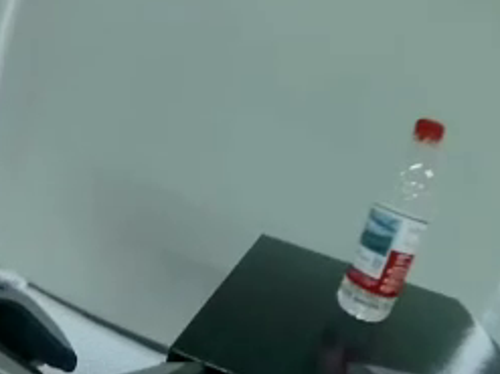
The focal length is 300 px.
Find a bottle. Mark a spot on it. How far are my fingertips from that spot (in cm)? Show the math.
Where the fingertips would meet: at (253, 361), depth ≈ 10.7 cm
Bottle: at (397, 221), depth ≈ 29.9 cm
Forward = object depth − fingertip depth = 29.9 − 10.7 = 19.2 cm
Right of the fingertips ≈ 13.5 cm
Down from the fingertips ≈ -5.0 cm
Straight-line distance = √(forward² + right² + down²) = √(19.2² + 13.5² + (-5.0)²) = 24.0 cm
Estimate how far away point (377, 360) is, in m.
0.256
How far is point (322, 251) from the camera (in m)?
0.795
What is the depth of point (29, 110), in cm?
82.1
